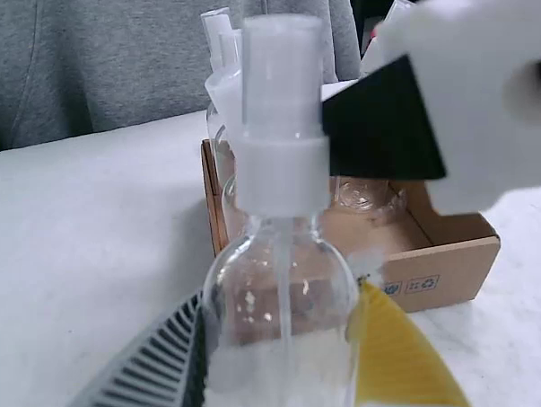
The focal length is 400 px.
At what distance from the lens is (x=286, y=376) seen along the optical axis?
0.403ft

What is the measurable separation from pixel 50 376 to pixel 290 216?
0.189 m

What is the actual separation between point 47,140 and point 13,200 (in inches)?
5.60

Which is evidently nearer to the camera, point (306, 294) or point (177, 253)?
point (306, 294)

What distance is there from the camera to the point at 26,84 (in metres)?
0.429

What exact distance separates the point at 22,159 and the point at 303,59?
0.398m

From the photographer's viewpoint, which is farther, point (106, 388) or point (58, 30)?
point (58, 30)

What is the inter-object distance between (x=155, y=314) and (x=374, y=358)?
172mm

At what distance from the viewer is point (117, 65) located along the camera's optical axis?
1.420ft

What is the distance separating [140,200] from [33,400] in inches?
6.65

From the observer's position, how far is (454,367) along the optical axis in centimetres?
21.5

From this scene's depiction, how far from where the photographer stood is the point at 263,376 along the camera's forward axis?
0.123 metres

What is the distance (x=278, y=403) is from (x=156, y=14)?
0.397 m

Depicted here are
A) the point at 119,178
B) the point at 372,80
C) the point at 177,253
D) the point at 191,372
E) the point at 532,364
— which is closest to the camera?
the point at 372,80

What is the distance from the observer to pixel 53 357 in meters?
0.233

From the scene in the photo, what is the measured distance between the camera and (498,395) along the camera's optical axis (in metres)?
0.201

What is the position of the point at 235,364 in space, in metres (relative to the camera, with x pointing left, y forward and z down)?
(0.011, 0.124, 0.049)

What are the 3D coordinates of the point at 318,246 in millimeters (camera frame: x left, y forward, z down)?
(-15, 127, 14)

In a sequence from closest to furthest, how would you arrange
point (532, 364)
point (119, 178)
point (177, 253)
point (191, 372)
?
point (191, 372)
point (532, 364)
point (177, 253)
point (119, 178)

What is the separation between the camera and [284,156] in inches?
4.46

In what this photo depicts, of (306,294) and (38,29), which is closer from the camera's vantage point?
(306,294)

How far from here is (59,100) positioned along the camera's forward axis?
448 mm

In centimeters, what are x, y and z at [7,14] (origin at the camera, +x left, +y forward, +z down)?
(24.9, 38.3, -17.9)
